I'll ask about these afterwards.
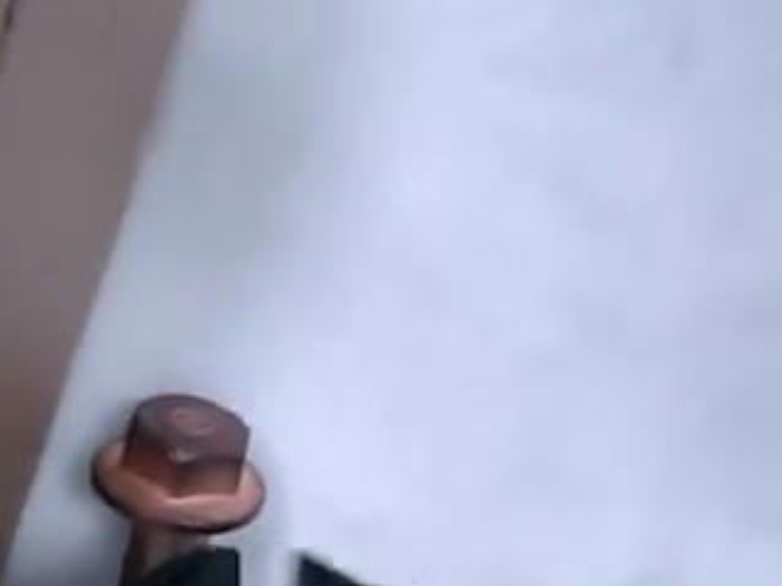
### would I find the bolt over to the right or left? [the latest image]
Left

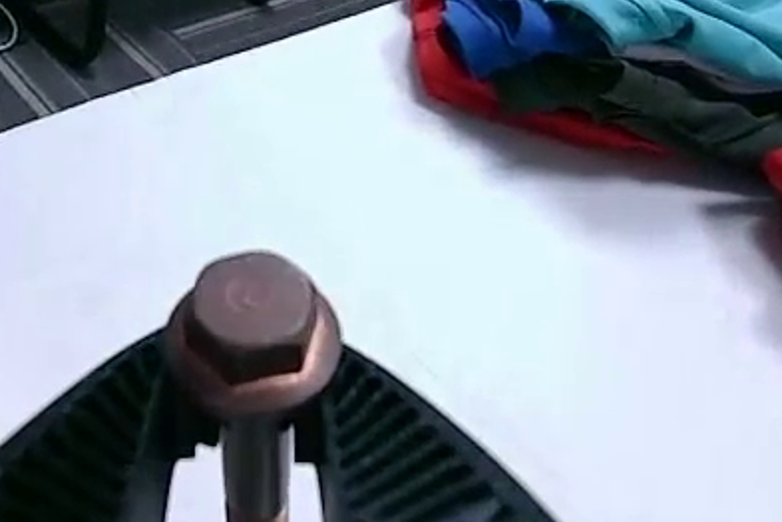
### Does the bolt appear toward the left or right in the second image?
Left

